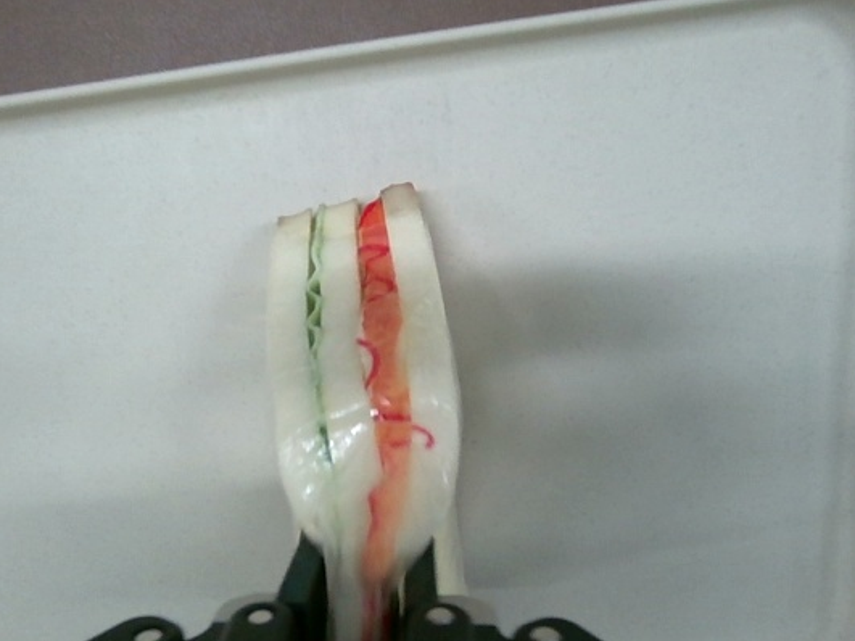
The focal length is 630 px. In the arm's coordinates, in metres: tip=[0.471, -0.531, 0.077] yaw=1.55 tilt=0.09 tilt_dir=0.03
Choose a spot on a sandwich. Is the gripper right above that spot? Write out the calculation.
Sandwich: pixel (364, 374)
Spot straight below the gripper: (370, 567)
Error right in the picture ≈ -0.001 m
Error up in the picture ≈ 0.048 m
Picture right, in the arm's axes = (cos(yaw), sin(yaw)) = (cos(1.55), sin(1.55)) = (0.021, 1.000)
Picture up, in the arm's axes = (-sin(yaw), cos(yaw)) = (-1.000, 0.021)
Move = error right * picture right + error up * picture up = -0.001 * (0.021, 1.000) + 0.048 * (-1.000, 0.021) = (-0.048, 0.000) m
Goal = tip + move = (0.471, -0.531) + (-0.048, 0.000) = (0.423, -0.531) m
Length of the move = sqrt((-0.048)^2 + 0.000^2) = 0.048 m
Lined up (within 0.02 m)? 0.048 >= 0.02, so no
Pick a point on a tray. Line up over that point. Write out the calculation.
Tray: pixel (670, 264)
Spot straight below the gripper: (370, 567)
Error right in the picture ≈ 0.103 m
Error up in the picture ≈ 0.070 m
Picture right, in the arm's axes = (cos(yaw), sin(yaw)) = (cos(1.55), sin(1.55)) = (0.021, 1.000)
Picture up, in the arm's axes = (-sin(yaw), cos(yaw)) = (-1.000, 0.021)
Move = error right * picture right + error up * picture up = 0.103 * (0.021, 1.000) + 0.070 * (-1.000, 0.021) = (-0.068, 0.104) m
Goal = tip + move = (0.471, -0.531) + (-0.068, 0.104) = (0.403, -0.427) m
Length of the move = sqrt((-0.068)^2 + 0.104^2) = 0.124 m
Lined up before the move (within 0.02 m)? 0.124 >= 0.02, so no
